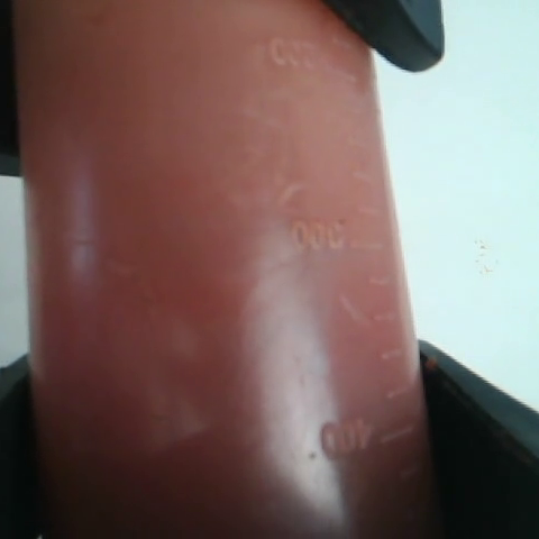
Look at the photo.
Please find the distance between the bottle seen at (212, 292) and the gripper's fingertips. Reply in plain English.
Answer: Right now, the bottle seen at (212, 292) is 0.055 metres from the gripper tips.
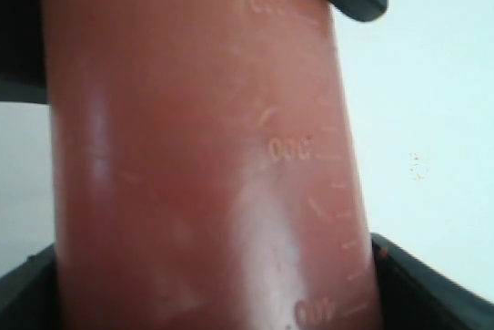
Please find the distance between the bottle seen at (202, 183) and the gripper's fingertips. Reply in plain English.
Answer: Right now, the bottle seen at (202, 183) is 0.053 metres from the gripper tips.
